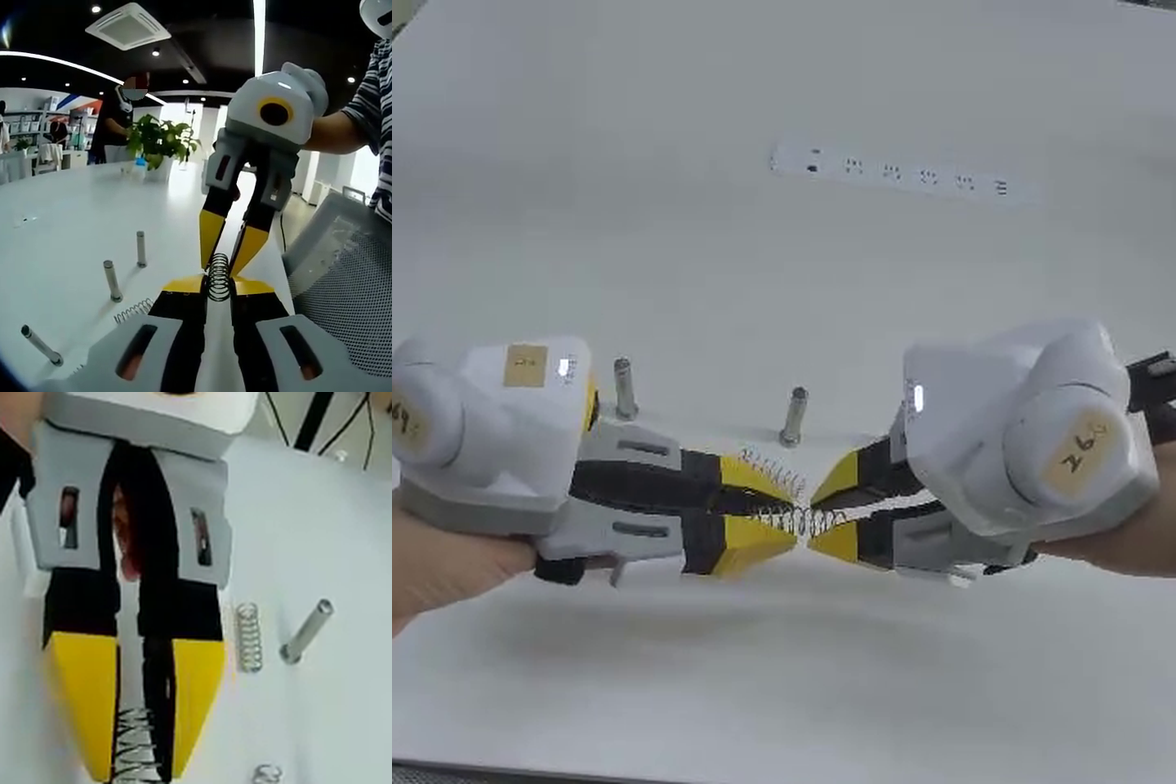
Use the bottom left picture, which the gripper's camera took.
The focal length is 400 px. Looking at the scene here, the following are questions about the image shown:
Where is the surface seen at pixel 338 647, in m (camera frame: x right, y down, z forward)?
(0.119, 0.045, 0.316)

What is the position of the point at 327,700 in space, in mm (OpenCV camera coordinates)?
(97, 77, 273)

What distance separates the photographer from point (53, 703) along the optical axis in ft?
0.712

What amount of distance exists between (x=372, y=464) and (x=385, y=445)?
0.749 m

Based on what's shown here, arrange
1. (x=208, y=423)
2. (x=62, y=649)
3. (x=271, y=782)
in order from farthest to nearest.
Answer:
(x=271, y=782) > (x=208, y=423) > (x=62, y=649)

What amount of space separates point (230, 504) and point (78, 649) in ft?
1.101

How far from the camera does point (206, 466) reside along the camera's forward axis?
0.535ft

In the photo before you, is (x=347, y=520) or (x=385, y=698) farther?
(x=347, y=520)

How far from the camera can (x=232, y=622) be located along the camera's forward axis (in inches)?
11.88

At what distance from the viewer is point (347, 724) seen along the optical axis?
0.262 metres

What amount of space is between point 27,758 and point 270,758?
14.5 cm

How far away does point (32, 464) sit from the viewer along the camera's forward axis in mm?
130

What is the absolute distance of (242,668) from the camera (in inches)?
10.75

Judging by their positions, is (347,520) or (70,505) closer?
(70,505)

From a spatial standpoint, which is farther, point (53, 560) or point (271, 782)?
point (271, 782)

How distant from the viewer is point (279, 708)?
0.258m

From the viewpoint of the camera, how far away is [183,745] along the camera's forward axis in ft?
0.410

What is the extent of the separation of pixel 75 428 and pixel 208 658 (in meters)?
0.097

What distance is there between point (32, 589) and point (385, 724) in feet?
0.883

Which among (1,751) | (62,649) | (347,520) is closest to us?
(62,649)

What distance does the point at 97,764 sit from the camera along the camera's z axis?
0.113m

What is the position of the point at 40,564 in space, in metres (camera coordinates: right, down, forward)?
(-0.049, -0.009, 0.121)

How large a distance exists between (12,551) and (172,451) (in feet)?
0.657
